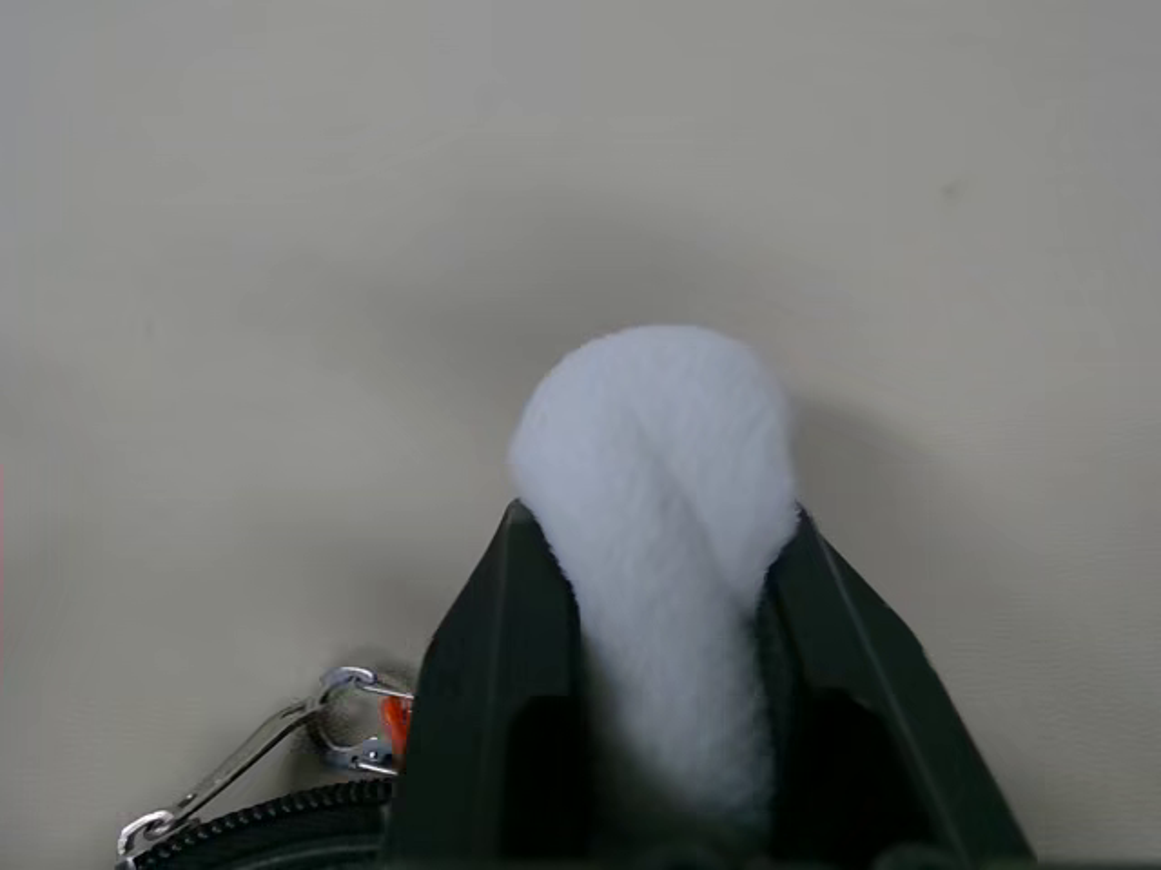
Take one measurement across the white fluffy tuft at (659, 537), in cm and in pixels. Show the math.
Real size ≈ 4.7 cm
Opposite edges: (637, 328), (688, 813)
Size in the image = √((688 - 637)² + (813 - 328)²) = 488 px
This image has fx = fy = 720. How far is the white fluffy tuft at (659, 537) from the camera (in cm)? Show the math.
Distance = focal length · real size / size in the image = 720 · 4.7 / 488 = 6.9 cm
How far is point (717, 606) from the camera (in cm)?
6.4
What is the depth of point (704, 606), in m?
0.063
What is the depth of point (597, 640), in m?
0.063
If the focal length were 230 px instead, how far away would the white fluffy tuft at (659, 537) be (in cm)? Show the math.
Distance = focal length · real size / size in the image = 230 · 4.7 / 488 = 2.2 cm
